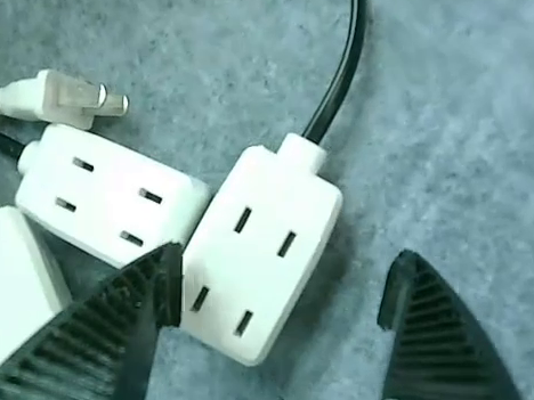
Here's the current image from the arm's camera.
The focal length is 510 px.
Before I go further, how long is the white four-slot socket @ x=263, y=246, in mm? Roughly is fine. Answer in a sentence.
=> It's 63 millimeters long.
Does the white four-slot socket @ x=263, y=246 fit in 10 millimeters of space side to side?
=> No
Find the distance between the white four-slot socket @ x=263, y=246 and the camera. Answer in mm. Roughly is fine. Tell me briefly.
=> Approximately 142 millimeters.
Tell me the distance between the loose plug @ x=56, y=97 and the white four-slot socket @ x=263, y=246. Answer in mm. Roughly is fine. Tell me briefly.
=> Around 80 millimeters.
